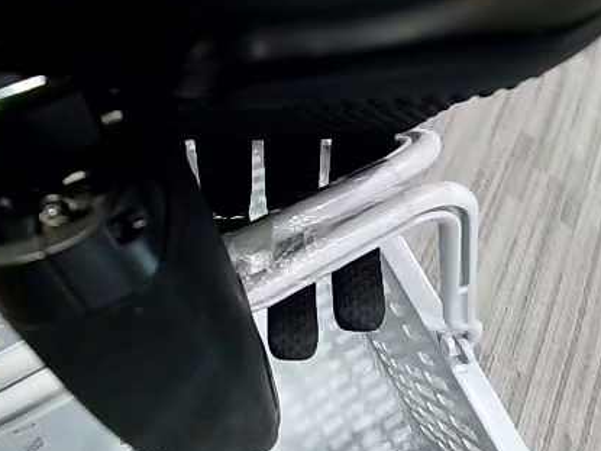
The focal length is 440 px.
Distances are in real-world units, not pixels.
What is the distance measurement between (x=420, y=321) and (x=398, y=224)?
4.43 inches

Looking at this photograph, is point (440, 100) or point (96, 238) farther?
point (440, 100)

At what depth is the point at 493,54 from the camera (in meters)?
0.064

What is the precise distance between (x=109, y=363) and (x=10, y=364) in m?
0.052

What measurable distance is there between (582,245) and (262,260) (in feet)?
3.156

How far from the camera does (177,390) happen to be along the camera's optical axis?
0.069 meters

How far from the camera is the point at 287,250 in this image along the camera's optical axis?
0.334 feet

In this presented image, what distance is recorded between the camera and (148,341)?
61mm

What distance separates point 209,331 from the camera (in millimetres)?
68

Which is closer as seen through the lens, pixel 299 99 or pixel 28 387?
pixel 299 99

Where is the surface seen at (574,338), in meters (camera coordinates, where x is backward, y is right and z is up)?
(-0.790, 0.471, -0.198)

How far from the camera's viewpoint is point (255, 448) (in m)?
0.094

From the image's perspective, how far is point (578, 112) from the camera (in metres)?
1.076

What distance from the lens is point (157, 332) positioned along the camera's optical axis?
0.201 ft

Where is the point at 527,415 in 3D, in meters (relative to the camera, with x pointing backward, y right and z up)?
(-0.705, 0.360, -0.303)

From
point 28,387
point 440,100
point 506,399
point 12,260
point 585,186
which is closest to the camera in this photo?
point 12,260

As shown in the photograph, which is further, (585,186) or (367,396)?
(585,186)

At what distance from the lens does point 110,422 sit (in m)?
0.071

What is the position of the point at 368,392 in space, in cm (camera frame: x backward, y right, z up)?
(-44.0, 6.9, -17.0)

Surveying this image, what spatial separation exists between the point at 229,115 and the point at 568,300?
91.8cm

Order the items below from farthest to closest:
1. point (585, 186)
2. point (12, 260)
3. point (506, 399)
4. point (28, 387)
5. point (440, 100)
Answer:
point (585, 186) > point (506, 399) > point (28, 387) > point (440, 100) > point (12, 260)

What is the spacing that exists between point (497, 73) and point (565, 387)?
0.838 metres

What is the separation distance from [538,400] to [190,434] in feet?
2.618
